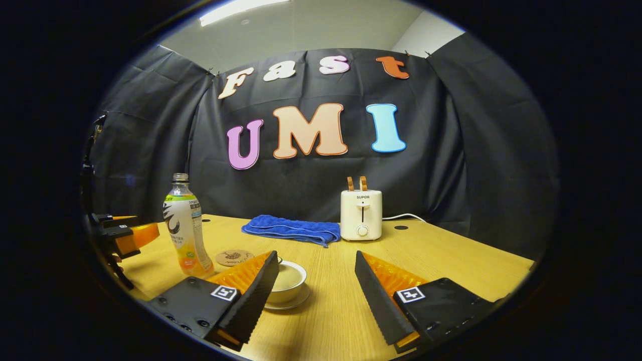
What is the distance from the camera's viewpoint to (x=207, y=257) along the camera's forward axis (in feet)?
0.62

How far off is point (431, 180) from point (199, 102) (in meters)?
1.89

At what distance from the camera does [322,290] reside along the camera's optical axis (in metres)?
0.21

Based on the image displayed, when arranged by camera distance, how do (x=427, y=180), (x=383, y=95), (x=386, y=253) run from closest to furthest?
(x=386, y=253) < (x=427, y=180) < (x=383, y=95)

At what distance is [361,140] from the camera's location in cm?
76.1

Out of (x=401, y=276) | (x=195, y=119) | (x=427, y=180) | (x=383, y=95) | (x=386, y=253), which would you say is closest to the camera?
(x=401, y=276)

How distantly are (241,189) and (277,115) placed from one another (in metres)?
0.53

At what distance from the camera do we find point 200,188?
88.2cm

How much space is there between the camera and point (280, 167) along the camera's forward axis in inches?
32.13

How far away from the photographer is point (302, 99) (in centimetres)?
85.4

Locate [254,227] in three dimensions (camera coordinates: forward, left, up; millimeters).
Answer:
(528, 248, -177)

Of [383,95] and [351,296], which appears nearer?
[351,296]

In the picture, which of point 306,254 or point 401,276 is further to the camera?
point 306,254

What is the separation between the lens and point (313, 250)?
392 mm

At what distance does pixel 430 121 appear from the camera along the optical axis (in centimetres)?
62.2

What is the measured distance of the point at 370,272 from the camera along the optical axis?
0.10 metres

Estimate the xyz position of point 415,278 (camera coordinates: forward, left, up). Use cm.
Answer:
(8.2, -6.6, -7.6)

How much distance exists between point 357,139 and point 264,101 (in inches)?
26.90

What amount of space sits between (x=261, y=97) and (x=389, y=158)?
933mm

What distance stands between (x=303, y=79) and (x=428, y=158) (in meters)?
0.95

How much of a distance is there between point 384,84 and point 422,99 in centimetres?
26.9

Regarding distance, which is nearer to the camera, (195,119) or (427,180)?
(427,180)

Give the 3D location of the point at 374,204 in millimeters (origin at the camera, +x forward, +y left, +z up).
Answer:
(435, -147, -64)
